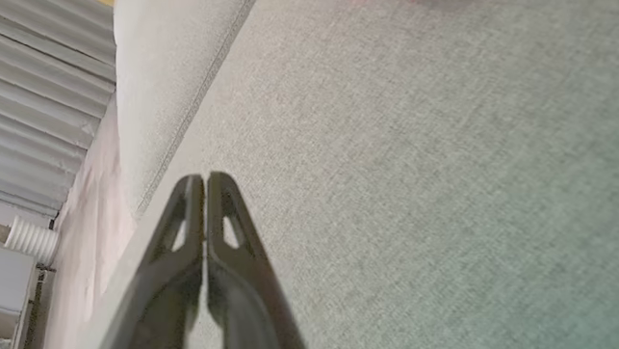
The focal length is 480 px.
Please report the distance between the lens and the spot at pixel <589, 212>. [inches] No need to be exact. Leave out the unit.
6
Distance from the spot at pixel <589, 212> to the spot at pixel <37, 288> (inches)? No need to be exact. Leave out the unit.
146
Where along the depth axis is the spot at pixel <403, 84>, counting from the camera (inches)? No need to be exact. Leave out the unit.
8
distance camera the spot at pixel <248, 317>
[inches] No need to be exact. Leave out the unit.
3
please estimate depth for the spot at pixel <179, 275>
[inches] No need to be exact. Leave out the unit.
3
